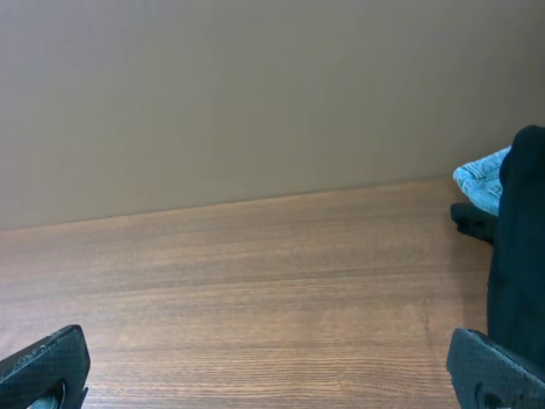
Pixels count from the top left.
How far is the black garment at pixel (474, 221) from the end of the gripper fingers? 42.3 cm
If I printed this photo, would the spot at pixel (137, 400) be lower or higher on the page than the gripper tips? lower
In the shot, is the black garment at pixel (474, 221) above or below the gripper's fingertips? above
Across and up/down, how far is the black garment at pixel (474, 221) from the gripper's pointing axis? right: 23.3 cm and down: 12.9 cm
